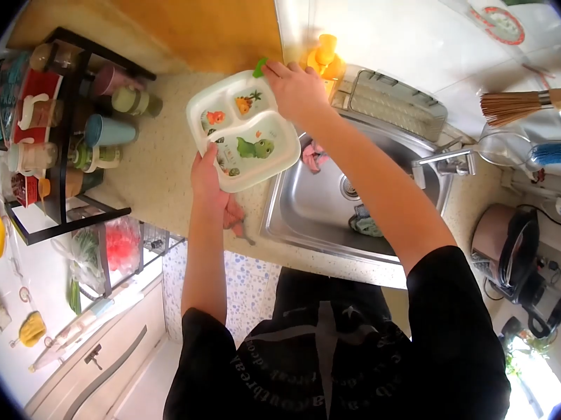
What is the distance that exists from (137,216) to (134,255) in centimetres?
29.1

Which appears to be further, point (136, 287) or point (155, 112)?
point (136, 287)

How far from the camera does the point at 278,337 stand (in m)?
0.307

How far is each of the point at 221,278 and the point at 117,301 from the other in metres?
1.058

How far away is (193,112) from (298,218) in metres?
0.483

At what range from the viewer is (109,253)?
0.726 metres

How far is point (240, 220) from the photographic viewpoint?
2.031ft

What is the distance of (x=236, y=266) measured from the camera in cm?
154.0

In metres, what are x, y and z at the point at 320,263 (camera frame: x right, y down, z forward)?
(0.119, 0.160, 0.631)

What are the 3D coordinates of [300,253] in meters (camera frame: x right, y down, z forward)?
(0.059, 0.129, 0.632)

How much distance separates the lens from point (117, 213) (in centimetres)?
63.2

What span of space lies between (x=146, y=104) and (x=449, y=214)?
996mm

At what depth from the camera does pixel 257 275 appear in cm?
152.4

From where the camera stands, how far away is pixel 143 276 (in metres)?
1.232

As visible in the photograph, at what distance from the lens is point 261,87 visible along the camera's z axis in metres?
0.402

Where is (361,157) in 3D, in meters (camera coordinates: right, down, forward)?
(0.111, -0.071, 0.276)

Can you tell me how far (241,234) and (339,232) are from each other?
0.363 meters

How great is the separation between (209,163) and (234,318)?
157.5 cm

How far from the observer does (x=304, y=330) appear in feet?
1.023
